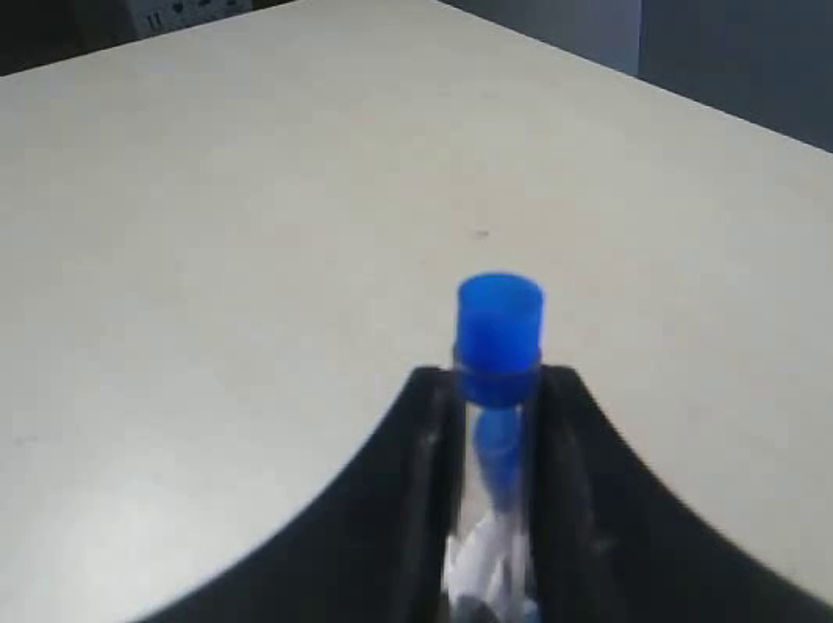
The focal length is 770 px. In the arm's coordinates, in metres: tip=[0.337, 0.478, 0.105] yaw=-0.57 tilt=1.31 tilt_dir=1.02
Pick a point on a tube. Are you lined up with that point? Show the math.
Tube: pixel (497, 327)
Going straight down, the gripper lands: below the picture
Error right in the picture: about 0.002 m
Error up in the picture: about -0.006 m, after correcting for the viewing angle (in raw pixels, the point is above the landing spot)
Picture right, in the arm's axes = (cos(yaw), sin(yaw)) = (cos(-0.57), sin(-0.57)) = (0.842, -0.540)
Picture up, in the arm's axes = (-sin(yaw), cos(yaw)) = (0.540, 0.842)
Move = error right * picture right + error up * picture up = 0.002 * (0.842, -0.540) + (-0.006) * (0.540, 0.842) = (-0.002, -0.006) m
Goal = tip + move = (0.337, 0.478) + (-0.002, -0.006) = (0.335, 0.472) m
Distance to move = sqrt((-0.002)^2 + (-0.006)^2) = 0.006 m
Lined up (within 0.02 m)? 0.006 < 0.02, so yes
